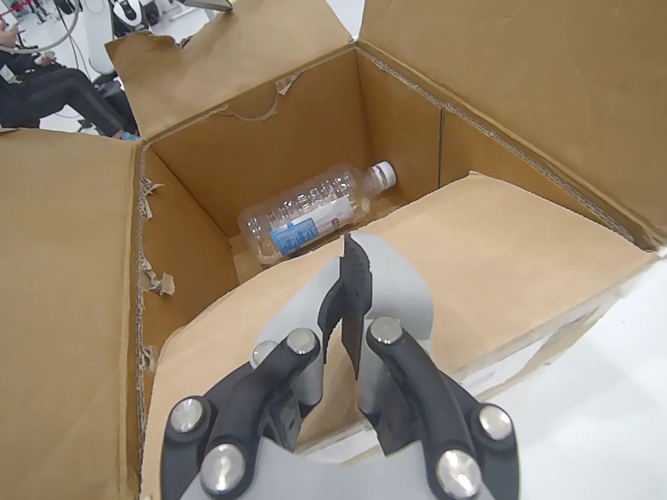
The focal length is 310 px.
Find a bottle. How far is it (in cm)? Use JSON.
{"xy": [332, 200], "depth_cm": 33.8}
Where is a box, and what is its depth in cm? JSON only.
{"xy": [600, 77], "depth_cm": 12.6}
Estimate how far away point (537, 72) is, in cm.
15.0
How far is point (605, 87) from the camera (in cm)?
12.5
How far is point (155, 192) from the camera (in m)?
0.27
